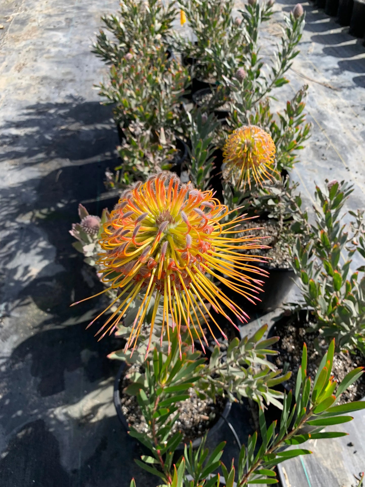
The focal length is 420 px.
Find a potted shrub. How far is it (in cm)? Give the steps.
Location: (257, 182)
Opposite edges: (245, 116), (278, 305)
Apparent size = √((278 - 245)² + (305 - 116)²) = 192 px
True size ≈ 33.7 cm
Depth = focal length × true size / apparent size = 420 × 33.7 / 192 = 73.7 cm
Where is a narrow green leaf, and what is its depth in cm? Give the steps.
Location: (329, 420)
Opposite edges: (306, 423), (353, 418)
Apparent size = √((353 - 306)² + (423 - 418)²) = 47 px
True size ≈ 4.6 cm
Depth = focal length × true size / apparent size = 420 × 4.6 / 47 = 41.1 cm
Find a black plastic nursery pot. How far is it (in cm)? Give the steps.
Location: (182, 444)
Opposite edges: (114, 394), (225, 438)
Apparent size = √((225 - 114)² + (438 - 394)²) = 119 px
True size ≈ 16.7 cm
Depth = focal length × true size / apparent size = 420 × 16.7 / 119 = 58.9 cm
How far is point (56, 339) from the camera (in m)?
0.792
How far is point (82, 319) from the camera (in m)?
0.817
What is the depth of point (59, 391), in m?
0.727
